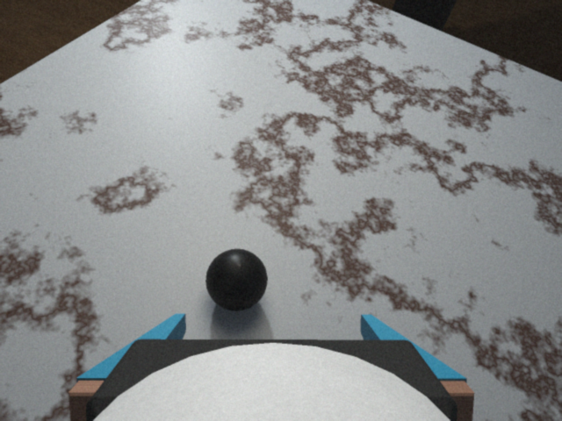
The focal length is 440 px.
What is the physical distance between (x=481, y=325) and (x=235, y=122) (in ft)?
1.215

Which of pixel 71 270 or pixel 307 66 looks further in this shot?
pixel 307 66

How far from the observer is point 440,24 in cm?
193.1

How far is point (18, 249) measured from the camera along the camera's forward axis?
0.418 metres

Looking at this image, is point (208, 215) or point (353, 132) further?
point (353, 132)

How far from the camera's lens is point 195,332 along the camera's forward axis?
397 mm

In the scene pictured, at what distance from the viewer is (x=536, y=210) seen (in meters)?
0.555

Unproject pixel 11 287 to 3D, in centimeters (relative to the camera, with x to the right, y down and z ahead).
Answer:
(-24.4, 7.0, 39.6)

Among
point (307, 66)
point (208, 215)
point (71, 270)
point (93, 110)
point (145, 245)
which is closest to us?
point (71, 270)

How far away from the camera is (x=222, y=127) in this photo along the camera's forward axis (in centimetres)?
55.6

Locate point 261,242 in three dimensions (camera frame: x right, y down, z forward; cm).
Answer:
(-2.1, 3.4, 46.4)

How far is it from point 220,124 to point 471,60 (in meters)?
0.461

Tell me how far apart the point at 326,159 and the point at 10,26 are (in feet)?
7.094

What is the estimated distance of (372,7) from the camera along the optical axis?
794mm

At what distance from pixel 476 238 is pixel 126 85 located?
0.479 meters

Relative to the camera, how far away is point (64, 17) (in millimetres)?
2158

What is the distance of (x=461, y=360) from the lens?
420 mm
